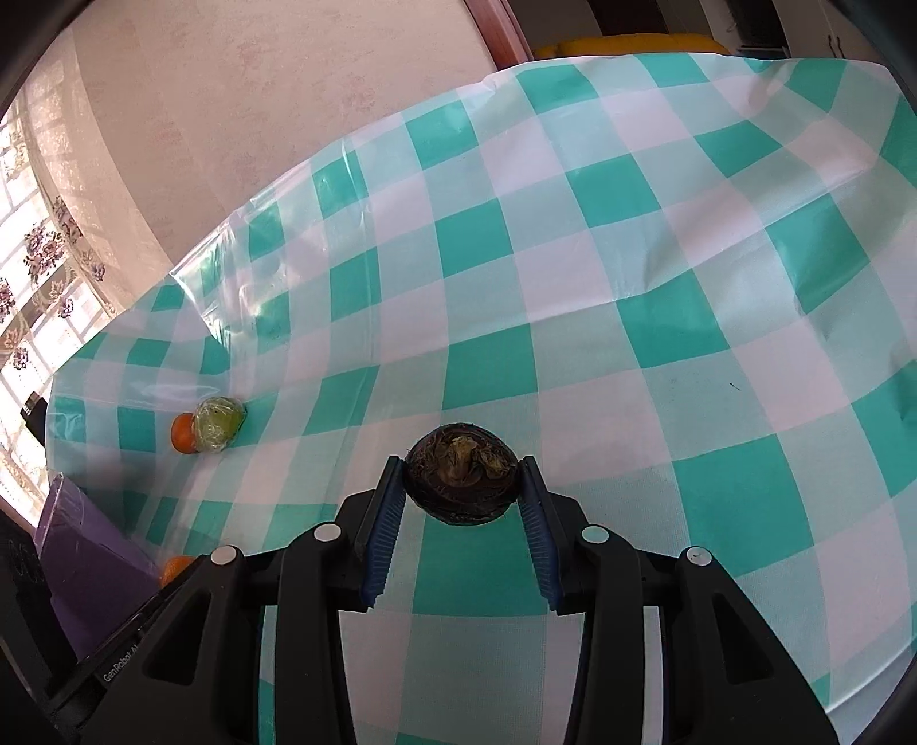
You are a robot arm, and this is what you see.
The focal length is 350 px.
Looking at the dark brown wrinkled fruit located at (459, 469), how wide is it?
3.8 cm

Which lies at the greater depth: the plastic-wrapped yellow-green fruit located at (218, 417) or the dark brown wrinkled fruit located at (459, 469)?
the plastic-wrapped yellow-green fruit

